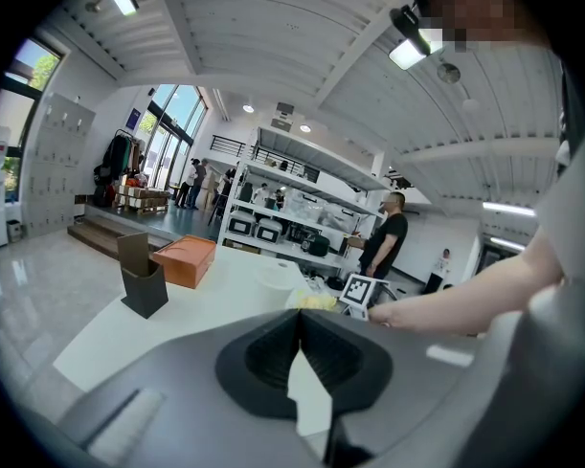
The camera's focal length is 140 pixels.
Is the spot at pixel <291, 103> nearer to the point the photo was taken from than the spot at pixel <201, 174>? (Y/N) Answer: Y
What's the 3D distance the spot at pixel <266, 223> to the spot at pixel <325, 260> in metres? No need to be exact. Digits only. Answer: 0.8
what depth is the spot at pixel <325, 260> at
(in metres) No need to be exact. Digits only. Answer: 1.7
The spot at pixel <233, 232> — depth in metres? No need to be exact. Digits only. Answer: 1.5
